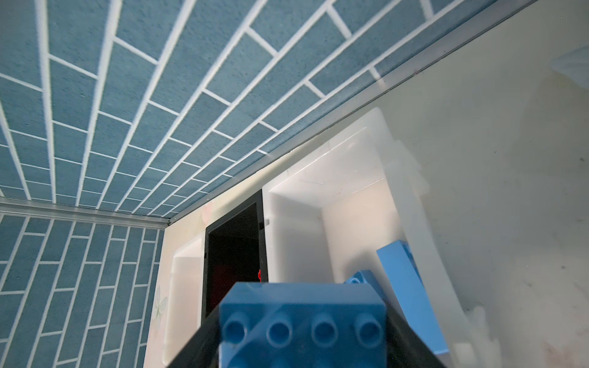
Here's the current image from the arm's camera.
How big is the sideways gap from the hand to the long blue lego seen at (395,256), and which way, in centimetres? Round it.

right by 7

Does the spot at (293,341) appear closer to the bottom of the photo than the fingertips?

yes

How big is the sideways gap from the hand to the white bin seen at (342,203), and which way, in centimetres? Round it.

right by 5

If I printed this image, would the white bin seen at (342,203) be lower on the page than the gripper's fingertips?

no

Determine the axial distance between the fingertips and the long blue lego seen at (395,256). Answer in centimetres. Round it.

5

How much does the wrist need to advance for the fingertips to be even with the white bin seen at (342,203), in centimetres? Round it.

13

